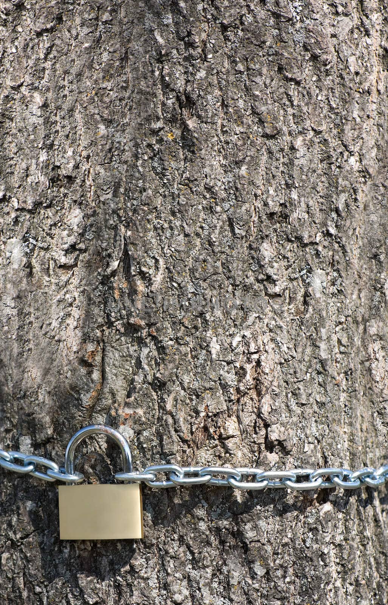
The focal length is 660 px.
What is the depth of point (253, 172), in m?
0.493
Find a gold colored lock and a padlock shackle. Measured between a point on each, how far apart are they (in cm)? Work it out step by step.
Gold colored lock: at (100, 498), depth ≈ 47.4 cm
Padlock shackle: at (92, 432), depth ≈ 48.0 cm
Difference across the image ≈ 4.7 cm
Depth difference = 48.0 − 47.4 = 0.6 cm
Distance = √(difference across the image² + depth difference²) = √(4.7² + 0.6²) = 4.7 cm
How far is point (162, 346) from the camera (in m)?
0.486
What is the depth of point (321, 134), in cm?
51.0
